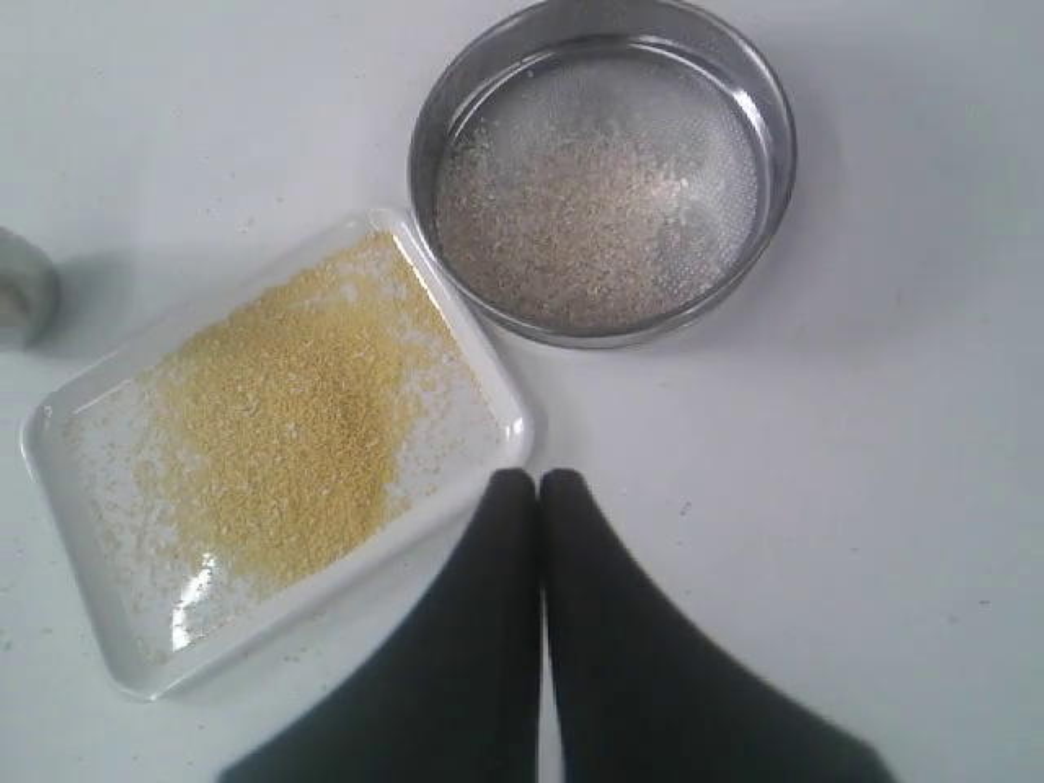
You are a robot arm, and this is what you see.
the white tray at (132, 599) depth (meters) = 0.453
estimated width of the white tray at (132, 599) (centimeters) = 26.9
